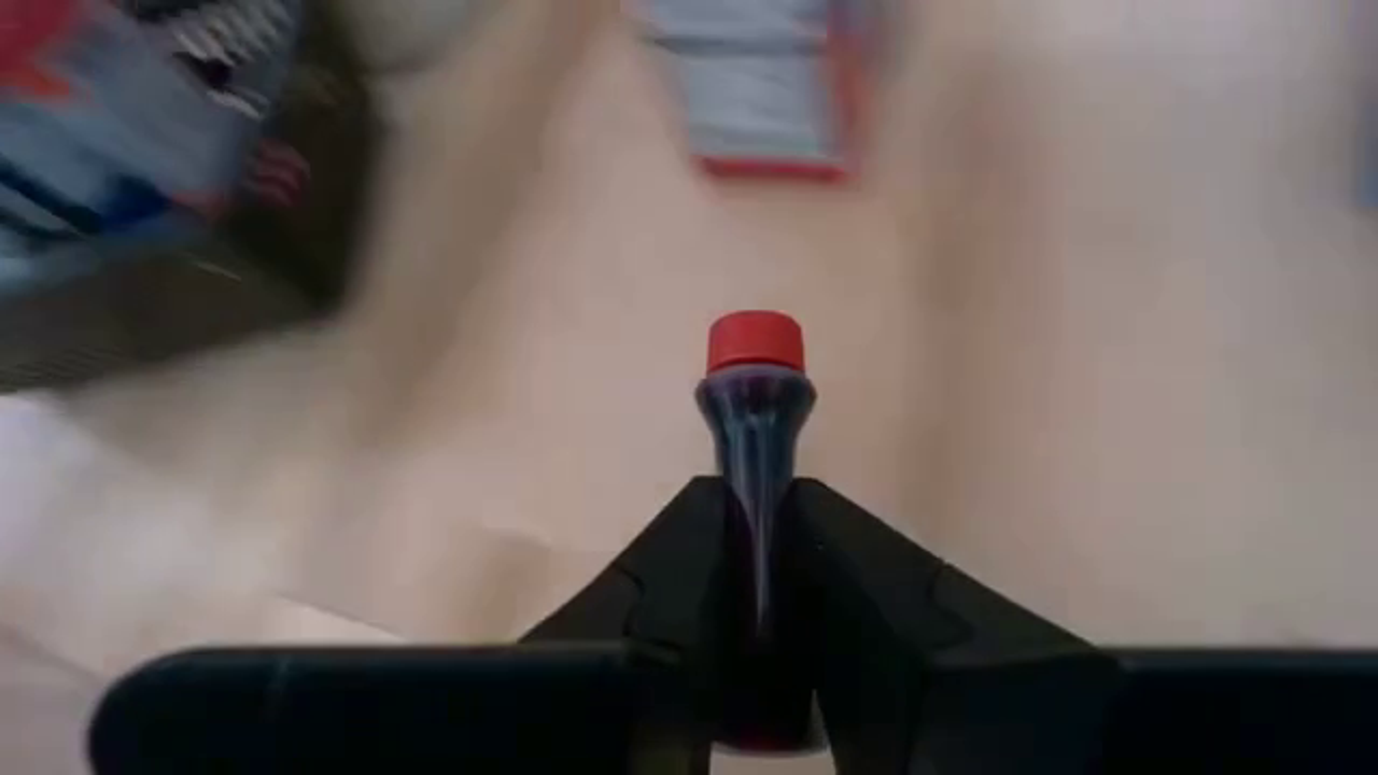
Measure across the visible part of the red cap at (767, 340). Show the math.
True span ≈ 1.5 cm
Endpoints: (710, 343), (802, 339)
Span in the image = sqrt((802 - 710)^2 + (343 - 339)^2) = 92 px
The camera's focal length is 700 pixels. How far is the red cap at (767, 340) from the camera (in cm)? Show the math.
Depth = focal length * true span / span in the image = 700 * 1.5 / 92 = 11.4 cm
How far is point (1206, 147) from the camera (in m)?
0.148
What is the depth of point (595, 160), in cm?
20.1
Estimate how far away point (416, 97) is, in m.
0.242
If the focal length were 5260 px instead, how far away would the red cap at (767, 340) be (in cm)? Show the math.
Depth = focal length * true span / span in the image = 5260 * 1.5 / 92 = 85.8 cm
